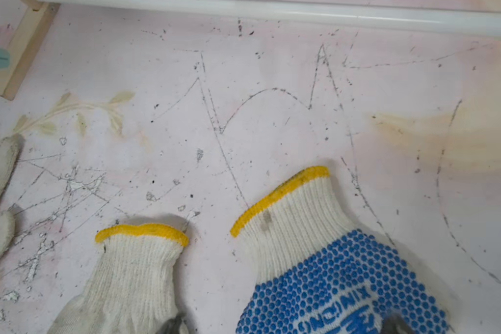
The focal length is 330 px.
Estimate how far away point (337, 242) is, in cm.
20.0
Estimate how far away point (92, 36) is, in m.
0.348
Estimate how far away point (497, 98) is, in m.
0.203
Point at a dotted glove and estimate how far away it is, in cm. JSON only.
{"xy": [332, 280], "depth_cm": 19.2}
